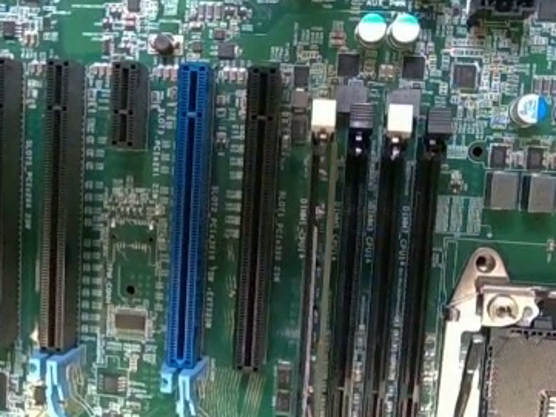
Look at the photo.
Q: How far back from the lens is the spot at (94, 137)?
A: Looks like 7.5 inches.
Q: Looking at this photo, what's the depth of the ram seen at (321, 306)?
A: Looks like 7.2 inches.
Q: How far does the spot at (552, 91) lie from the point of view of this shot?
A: Depth: 6.9 inches.
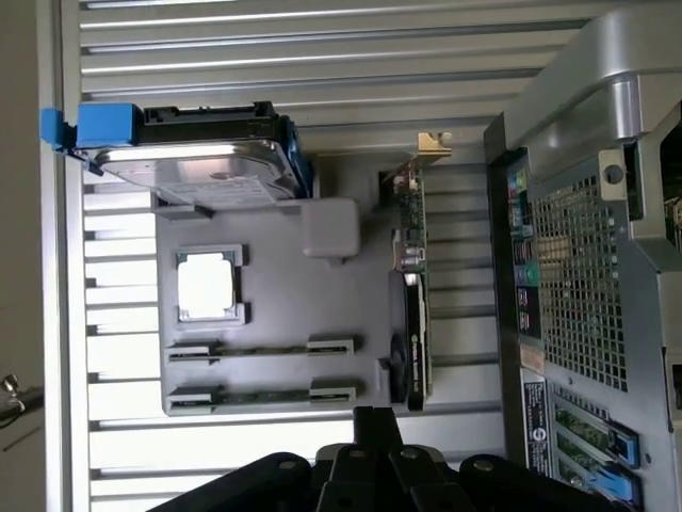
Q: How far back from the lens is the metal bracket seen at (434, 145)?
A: Looks like 9.0 inches.
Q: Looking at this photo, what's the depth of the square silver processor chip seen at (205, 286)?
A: Looks like 13.0 inches.
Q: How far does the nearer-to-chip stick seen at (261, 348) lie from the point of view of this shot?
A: Depth: 13.5 inches.
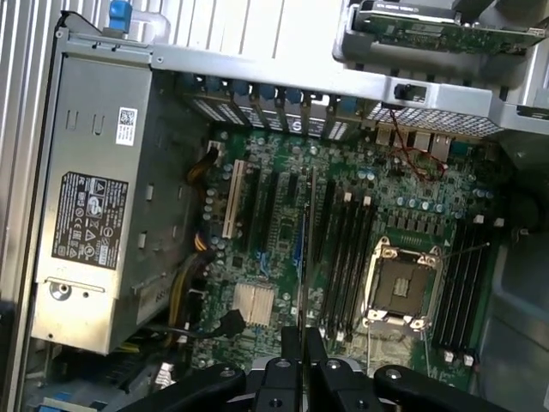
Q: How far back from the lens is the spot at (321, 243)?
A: Looks like 14.5 inches.
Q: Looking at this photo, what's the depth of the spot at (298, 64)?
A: Looks like 8.6 inches.
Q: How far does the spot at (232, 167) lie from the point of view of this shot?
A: Depth: 14.8 inches.
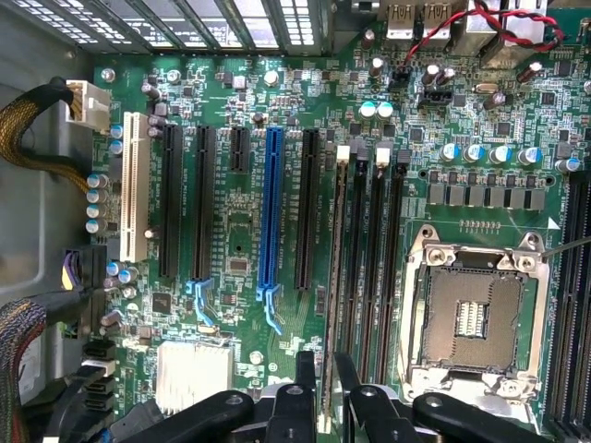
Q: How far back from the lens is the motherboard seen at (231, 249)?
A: Looks like 8.6 inches.
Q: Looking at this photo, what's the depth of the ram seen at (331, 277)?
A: Looks like 8.3 inches.
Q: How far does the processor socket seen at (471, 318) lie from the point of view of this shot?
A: Depth: 8.0 inches.
